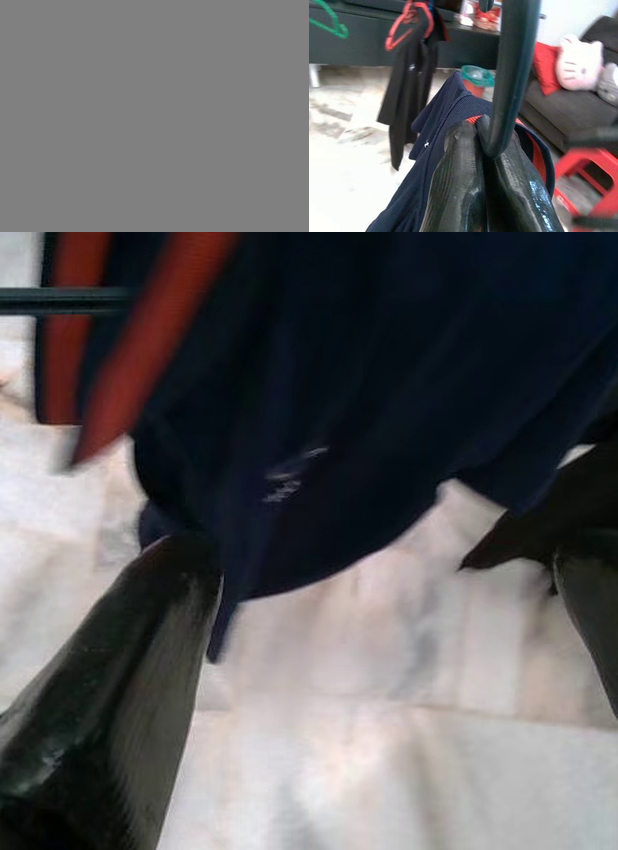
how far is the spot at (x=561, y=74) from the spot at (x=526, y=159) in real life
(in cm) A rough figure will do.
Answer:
roughly 134 cm
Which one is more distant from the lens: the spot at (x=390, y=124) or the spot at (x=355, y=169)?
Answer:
the spot at (x=355, y=169)
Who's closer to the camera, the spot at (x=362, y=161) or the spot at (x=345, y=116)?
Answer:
the spot at (x=362, y=161)
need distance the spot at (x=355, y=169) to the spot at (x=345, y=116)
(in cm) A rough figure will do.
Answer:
roughly 39 cm
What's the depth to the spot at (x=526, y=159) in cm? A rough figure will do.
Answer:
roughly 6 cm
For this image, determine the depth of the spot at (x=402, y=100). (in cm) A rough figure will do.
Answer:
roughly 72 cm
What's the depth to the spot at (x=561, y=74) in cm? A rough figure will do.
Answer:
roughly 123 cm
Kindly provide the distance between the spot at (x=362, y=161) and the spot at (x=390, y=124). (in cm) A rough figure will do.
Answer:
roughly 36 cm
